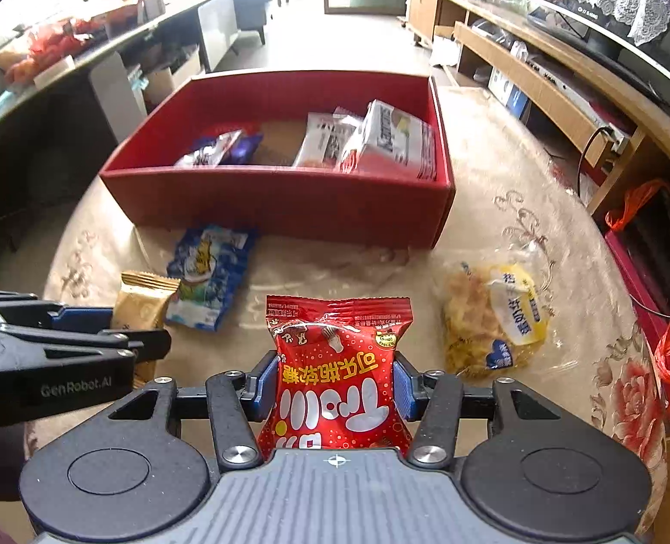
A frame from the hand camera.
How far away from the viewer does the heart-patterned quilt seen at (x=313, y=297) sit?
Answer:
not visible
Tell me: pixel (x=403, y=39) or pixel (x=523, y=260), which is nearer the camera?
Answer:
pixel (x=523, y=260)
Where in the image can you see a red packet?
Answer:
(x=338, y=373)
